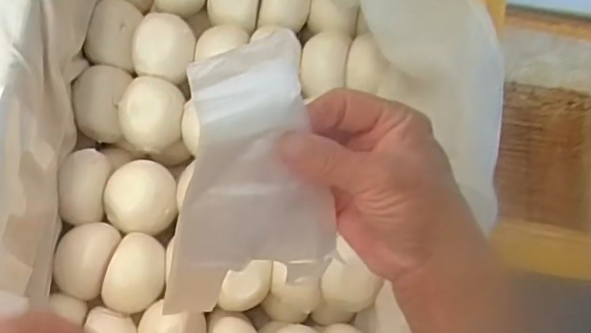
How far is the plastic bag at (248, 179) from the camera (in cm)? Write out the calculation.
Edges: (237, 48), (210, 311)
True size ≈ 14.5 cm
Size in pixels = √((237 - 210)² + (311 - 48)²) = 264 px
Focal length ≈ 590 px
Depth = focal length · true size / size in pixels = 590 · 14.5 / 264 = 32.4 cm
